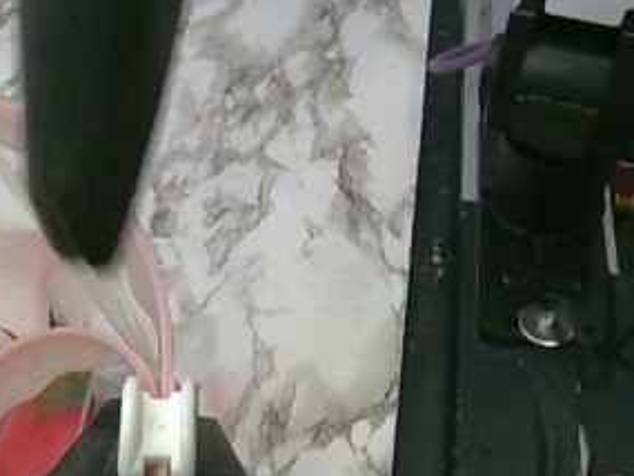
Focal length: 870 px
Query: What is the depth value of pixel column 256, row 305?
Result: 507 millimetres
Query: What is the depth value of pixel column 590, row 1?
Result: 433 millimetres
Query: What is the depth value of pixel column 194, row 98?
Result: 642 millimetres
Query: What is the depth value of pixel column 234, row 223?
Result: 554 millimetres
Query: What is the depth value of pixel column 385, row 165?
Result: 590 millimetres
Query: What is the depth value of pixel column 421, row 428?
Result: 457 millimetres
